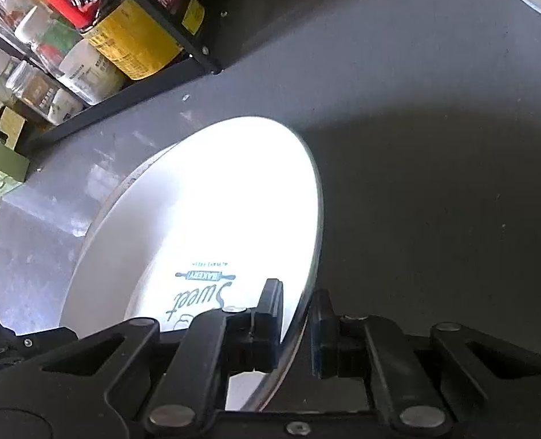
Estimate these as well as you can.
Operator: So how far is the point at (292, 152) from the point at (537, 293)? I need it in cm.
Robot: About 13 cm.
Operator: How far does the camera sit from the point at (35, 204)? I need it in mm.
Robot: 463 mm or so.
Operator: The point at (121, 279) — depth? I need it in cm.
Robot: Around 24 cm.
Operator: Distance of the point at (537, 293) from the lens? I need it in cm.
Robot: 17 cm or so.
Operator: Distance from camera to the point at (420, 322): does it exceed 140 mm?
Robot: Yes.
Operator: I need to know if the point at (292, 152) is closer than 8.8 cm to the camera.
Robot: No.
